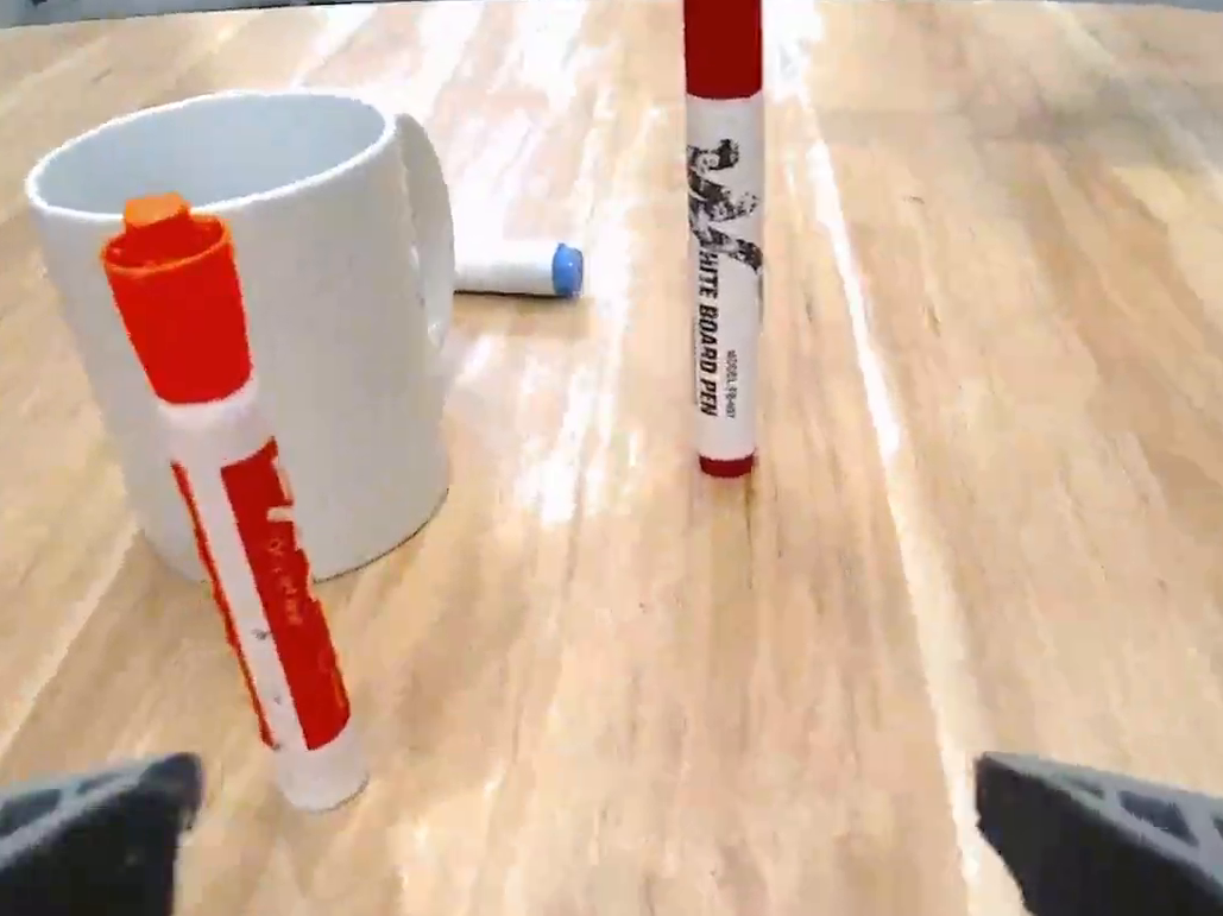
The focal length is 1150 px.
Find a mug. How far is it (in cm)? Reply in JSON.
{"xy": [332, 191], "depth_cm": 23.4}
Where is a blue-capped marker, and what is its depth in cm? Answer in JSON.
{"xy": [500, 265], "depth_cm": 38.7}
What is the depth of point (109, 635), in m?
0.27
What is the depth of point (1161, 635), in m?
0.24
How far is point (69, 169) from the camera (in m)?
0.26
